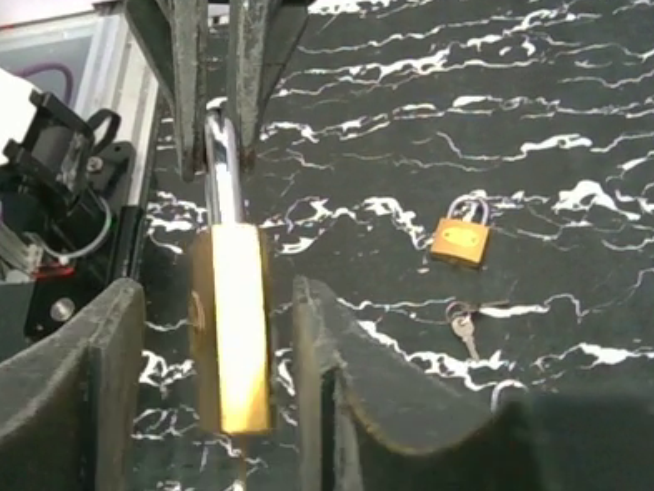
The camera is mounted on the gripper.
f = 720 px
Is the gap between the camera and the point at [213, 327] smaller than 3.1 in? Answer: no
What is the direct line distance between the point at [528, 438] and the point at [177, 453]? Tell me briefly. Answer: Approximately 19.6 in.
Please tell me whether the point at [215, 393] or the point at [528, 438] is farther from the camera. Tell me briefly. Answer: The point at [215, 393].
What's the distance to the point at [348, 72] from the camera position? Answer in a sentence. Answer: The depth is 26.3 in.
